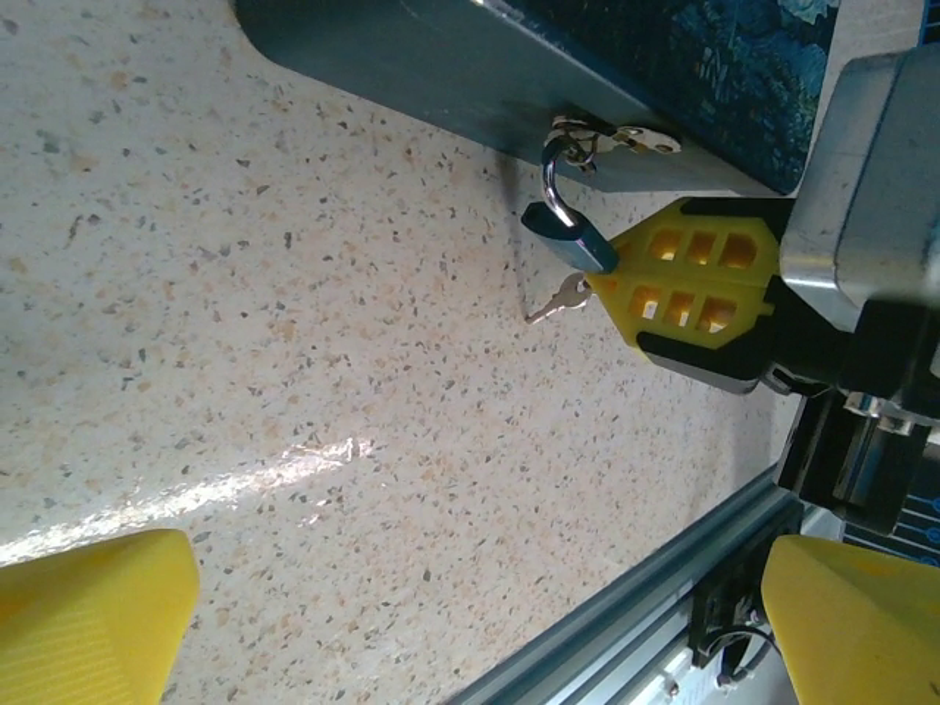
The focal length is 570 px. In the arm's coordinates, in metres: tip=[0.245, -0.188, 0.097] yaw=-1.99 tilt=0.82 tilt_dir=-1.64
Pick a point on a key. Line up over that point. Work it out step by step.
Key: pixel (555, 304)
Spot straight below the gripper: (250, 428)
Error right in the picture ≈ 0.121 m
Error up in the picture ≈ 0.023 m
Picture right, in the arm's axes = (cos(yaw), sin(yaw)) = (cos(-1.99), sin(-1.99)) = (-0.407, -0.913)
Picture up, in the arm's axes = (-sin(yaw), cos(yaw)) = (0.913, -0.407)
Move = error right × picture right + error up × picture up = 0.121 × (-0.407, -0.913) + 0.023 × (0.913, -0.407) = (-0.028, -0.120) m
Target = tip + move = (0.245, -0.188) + (-0.028, -0.120) = (0.217, -0.308) m
Length of the move = √((-0.028)² + (-0.120)²) = 0.123 m
Lined up before moving (within 0.02 m)? 0.123 ≥ 0.02, so no
